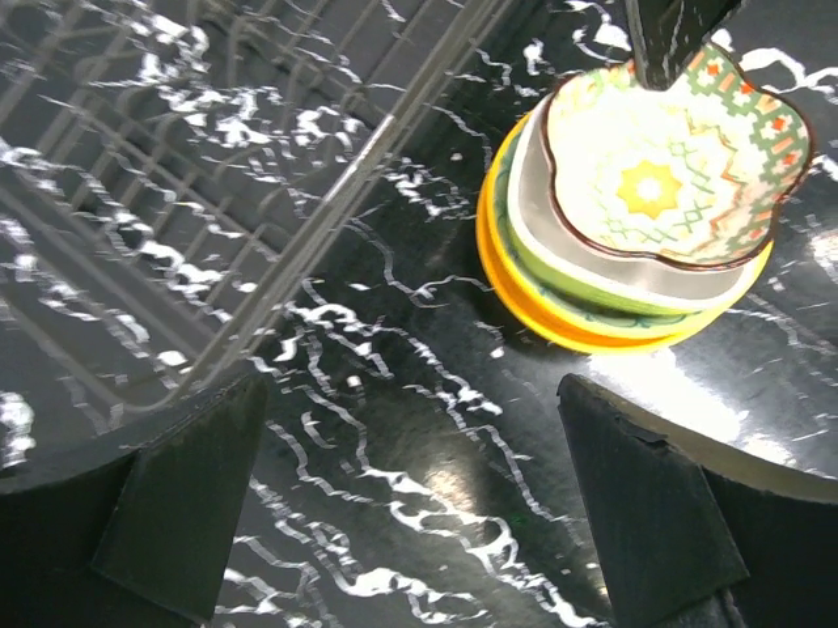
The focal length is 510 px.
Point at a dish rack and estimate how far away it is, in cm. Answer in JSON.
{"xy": [193, 144], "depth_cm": 35.0}
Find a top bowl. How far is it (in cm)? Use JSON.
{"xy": [676, 177], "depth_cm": 21.7}
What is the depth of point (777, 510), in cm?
6.2
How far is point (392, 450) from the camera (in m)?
0.312
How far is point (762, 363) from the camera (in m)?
0.288
